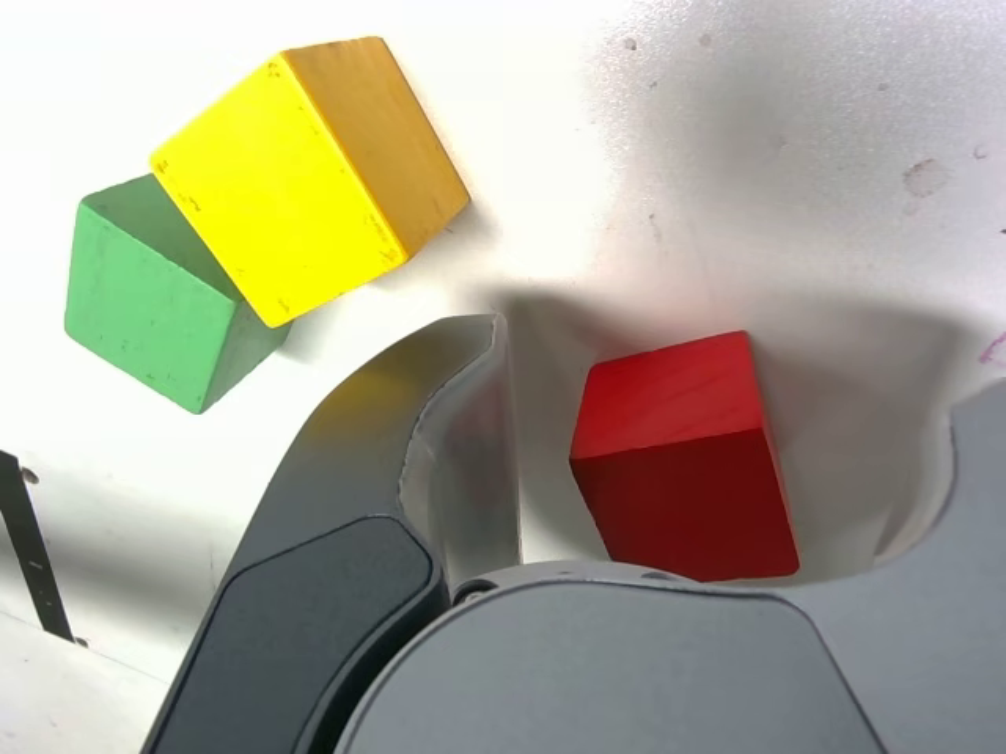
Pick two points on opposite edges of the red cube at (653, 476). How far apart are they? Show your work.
Physical size ≈ 4.0 cm
Endpoints: (582, 493), (773, 450)
Apparent size = √((773 - 582)² + (493 - 450)²) = 196 px
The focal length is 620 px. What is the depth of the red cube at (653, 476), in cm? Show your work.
Depth = focal length × physical size / apparent size = 620 × 4.0 / 196 = 12.7 cm
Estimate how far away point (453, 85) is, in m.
0.135
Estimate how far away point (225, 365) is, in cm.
15.0
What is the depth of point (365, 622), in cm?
6.5
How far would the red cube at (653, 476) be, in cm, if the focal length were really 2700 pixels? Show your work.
Depth = focal length × physical size / apparent size = 2700 × 4.0 / 196 = 55.1 cm
